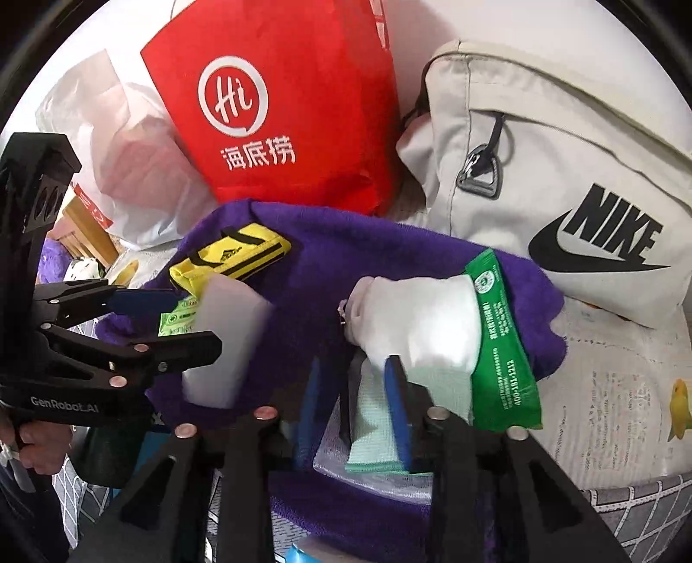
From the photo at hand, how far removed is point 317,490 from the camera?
0.12 m

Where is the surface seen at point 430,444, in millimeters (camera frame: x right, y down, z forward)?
(23, 44, 67)

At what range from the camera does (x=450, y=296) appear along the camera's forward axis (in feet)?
0.51

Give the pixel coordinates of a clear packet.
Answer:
(333,453)

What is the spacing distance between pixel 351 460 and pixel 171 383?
15.8cm

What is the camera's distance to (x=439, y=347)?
0.467 feet

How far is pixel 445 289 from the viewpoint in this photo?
0.521 ft

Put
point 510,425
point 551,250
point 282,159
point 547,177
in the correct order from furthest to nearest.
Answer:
1. point 282,159
2. point 551,250
3. point 547,177
4. point 510,425

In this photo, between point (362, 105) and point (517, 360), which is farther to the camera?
point (362, 105)

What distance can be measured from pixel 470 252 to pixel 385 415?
0.13 metres

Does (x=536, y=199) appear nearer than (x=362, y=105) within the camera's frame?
Yes

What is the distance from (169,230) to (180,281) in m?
0.18

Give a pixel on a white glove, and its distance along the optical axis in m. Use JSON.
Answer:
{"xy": [415, 321], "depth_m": 0.148}

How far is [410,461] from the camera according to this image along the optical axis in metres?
0.06

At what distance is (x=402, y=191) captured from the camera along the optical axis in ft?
0.92

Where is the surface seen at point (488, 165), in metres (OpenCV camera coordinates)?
(0.095, -0.089, 0.152)

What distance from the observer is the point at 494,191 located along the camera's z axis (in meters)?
0.15

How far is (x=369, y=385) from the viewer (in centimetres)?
14.6
